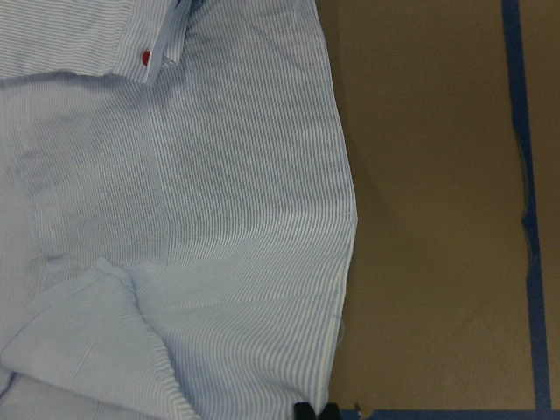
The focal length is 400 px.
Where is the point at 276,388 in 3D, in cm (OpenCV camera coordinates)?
(-0.2, 8.7, 19.4)

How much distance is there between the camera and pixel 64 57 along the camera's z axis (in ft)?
1.077

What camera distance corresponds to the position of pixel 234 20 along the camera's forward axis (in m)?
0.295

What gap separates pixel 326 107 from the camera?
11.32 inches

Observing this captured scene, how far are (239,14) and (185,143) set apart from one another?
0.103 metres

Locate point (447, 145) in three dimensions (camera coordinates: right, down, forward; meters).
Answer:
(0.112, -0.043, 0.273)

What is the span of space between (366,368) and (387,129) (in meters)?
0.180

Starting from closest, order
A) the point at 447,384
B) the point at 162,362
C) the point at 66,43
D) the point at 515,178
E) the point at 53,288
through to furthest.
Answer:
the point at 162,362 → the point at 515,178 → the point at 447,384 → the point at 66,43 → the point at 53,288

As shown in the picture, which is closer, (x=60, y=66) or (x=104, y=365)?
(x=104, y=365)

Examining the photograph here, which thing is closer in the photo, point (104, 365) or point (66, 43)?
point (104, 365)

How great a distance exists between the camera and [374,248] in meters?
0.294

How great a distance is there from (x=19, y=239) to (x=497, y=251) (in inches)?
15.27

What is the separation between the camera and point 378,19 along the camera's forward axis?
27.3cm

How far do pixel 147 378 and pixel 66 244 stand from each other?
0.166 meters

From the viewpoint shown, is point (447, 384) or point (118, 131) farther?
point (118, 131)

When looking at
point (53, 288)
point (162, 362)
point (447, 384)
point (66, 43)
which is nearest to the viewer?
point (162, 362)

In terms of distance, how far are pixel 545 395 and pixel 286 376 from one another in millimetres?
208

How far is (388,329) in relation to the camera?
0.300 metres

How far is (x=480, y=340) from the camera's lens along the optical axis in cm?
28.6

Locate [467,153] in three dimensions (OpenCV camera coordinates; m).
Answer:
(0.125, -0.037, 0.271)

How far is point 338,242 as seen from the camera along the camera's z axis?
0.284 meters

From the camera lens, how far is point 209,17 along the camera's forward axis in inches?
11.71

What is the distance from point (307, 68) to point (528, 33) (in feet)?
0.462
